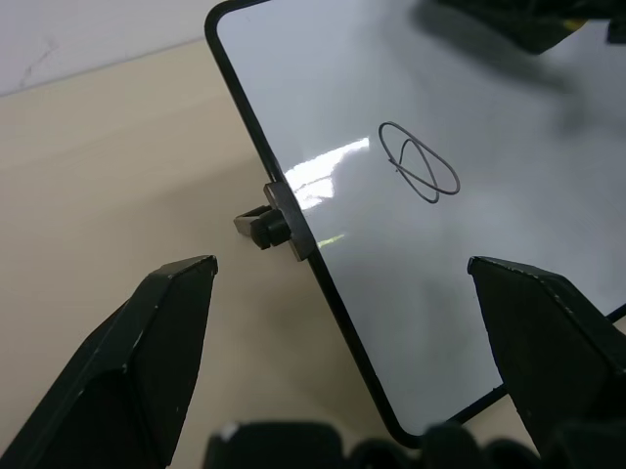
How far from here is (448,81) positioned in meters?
0.17

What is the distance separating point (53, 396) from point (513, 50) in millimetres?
205

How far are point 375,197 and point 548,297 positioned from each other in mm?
84

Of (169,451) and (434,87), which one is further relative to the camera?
(434,87)

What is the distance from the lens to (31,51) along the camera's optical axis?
12.27 inches

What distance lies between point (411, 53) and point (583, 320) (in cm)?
13.5

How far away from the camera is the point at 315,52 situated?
15.4 centimetres

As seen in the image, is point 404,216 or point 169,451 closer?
point 169,451

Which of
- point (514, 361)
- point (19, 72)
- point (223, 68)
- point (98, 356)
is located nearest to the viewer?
point (98, 356)

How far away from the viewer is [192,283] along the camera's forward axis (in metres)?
0.09

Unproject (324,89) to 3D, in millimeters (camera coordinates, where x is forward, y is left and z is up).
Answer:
(153, -5, 58)

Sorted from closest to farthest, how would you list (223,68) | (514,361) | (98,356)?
(98,356) < (514,361) < (223,68)

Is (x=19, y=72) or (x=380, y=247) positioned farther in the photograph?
(x=19, y=72)

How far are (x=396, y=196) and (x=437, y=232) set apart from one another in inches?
0.85

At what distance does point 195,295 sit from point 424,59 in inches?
5.51

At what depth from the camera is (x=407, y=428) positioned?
13.1 centimetres

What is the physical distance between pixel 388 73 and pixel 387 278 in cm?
8.6

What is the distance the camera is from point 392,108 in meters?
0.16

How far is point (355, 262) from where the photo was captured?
0.14m

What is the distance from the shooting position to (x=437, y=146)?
160 mm

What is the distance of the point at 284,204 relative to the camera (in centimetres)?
14.1

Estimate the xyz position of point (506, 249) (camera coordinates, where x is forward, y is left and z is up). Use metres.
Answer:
(0.157, -0.079, -0.005)

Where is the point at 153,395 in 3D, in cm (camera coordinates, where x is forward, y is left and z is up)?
(6.6, 2.7, -2.7)
